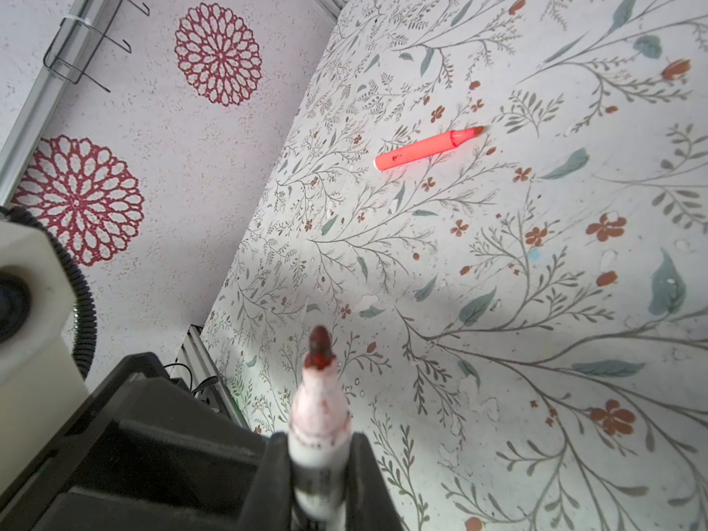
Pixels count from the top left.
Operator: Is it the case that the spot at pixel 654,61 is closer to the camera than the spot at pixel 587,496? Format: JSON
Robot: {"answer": false}
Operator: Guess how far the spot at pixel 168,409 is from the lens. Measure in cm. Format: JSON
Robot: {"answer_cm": 11}
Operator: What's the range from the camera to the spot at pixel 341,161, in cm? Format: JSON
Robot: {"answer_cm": 46}
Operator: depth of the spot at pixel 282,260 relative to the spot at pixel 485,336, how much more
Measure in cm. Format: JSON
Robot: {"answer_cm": 25}
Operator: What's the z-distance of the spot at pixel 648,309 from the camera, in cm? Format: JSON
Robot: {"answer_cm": 18}
